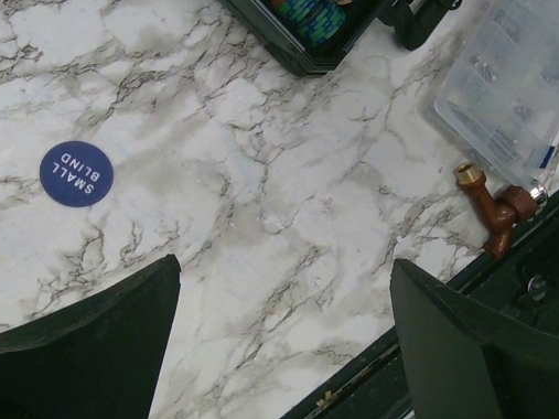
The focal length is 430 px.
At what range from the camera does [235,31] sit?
351 mm

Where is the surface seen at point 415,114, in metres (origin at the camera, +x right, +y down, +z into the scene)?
(0.132, -0.093, 0.413)

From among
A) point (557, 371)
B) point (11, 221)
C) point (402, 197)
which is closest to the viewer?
point (557, 371)

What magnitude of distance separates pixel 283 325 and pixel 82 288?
0.548 feet

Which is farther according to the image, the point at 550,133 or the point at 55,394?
the point at 550,133

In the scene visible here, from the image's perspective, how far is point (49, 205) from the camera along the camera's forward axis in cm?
31.6

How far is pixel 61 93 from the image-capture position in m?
0.31

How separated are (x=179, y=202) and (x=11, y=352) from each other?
277mm

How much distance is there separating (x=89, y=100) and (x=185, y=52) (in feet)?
0.26

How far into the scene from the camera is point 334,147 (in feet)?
1.27

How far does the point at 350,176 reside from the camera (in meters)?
0.40

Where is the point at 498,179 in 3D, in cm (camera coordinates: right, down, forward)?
(23.1, -3.2, 44.1)

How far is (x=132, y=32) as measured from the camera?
1.071 ft

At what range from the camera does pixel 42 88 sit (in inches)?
12.21

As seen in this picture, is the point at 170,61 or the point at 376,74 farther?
the point at 376,74

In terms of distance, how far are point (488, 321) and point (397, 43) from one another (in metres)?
0.37

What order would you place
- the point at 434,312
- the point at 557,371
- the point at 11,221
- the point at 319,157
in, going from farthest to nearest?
the point at 319,157, the point at 11,221, the point at 434,312, the point at 557,371

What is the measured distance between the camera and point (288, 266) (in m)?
0.38

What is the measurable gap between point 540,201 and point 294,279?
10.65 inches

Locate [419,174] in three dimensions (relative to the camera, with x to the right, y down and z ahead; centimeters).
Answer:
(13.8, -3.4, 42.0)

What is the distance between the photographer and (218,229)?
0.36 m

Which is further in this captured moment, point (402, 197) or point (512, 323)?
point (402, 197)

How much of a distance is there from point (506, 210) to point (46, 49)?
428 millimetres
